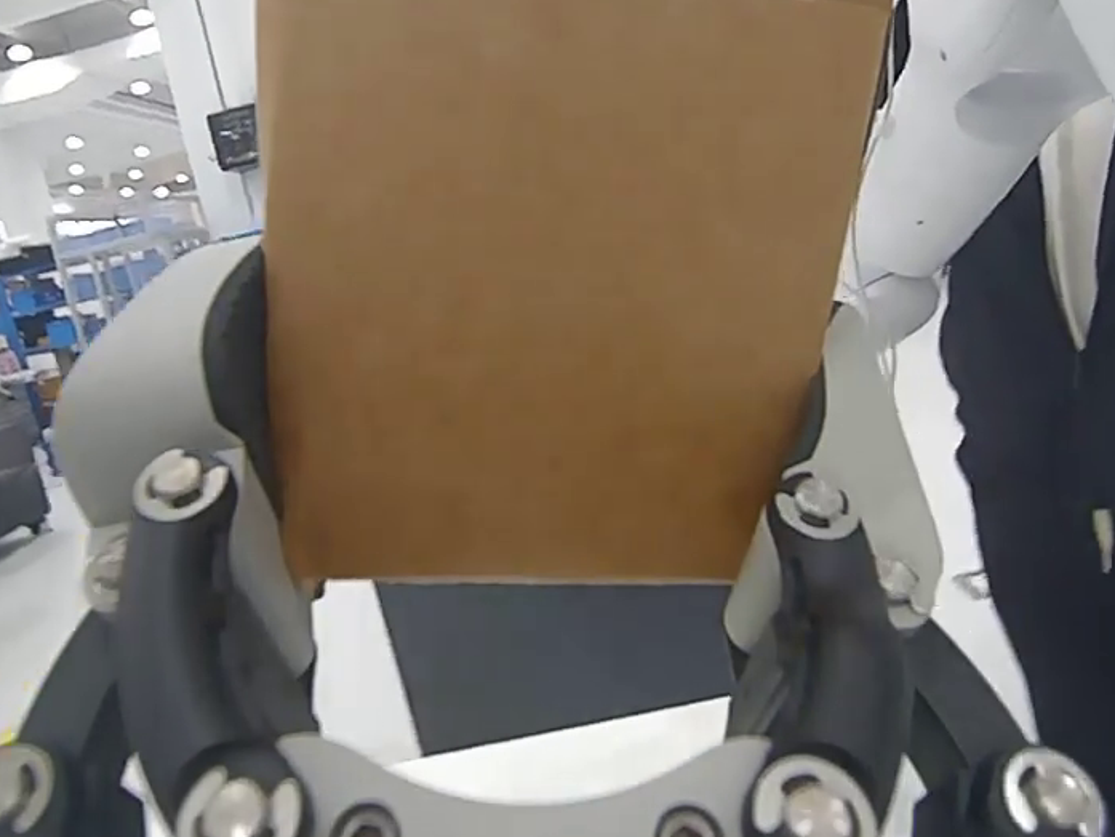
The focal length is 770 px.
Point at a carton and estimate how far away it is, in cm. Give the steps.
Position in the image: (565, 226)
Opposite edges: (264, 248), (843, 234)
Apparent span = sqrt((843 - 264)^2 + (248 - 234)^2) = 579 px
Physical span: about 7.7 cm
Depth = focal length * physical span / apparent span = 770 * 7.7 / 579 = 10.2 cm
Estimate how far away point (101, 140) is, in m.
6.320
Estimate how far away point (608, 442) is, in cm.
10.6
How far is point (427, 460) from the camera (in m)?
0.105
